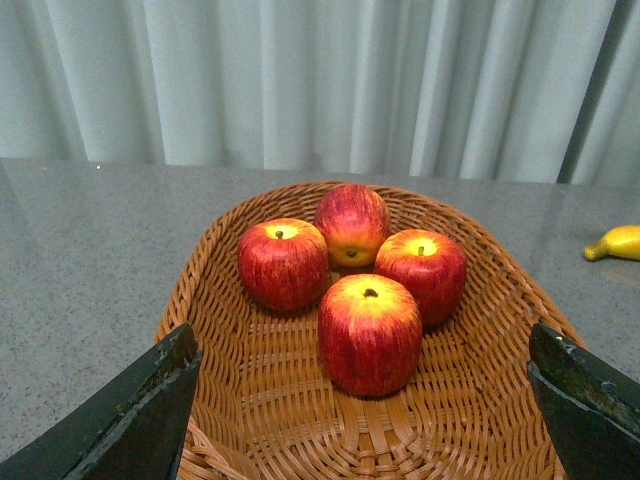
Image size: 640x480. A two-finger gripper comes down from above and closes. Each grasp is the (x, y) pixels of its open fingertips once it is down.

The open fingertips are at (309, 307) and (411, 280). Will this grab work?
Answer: No

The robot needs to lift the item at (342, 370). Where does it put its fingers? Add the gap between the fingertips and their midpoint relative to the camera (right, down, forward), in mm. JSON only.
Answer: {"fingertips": [[301, 327], [437, 346]], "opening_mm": 88, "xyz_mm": [31, 59, 260]}

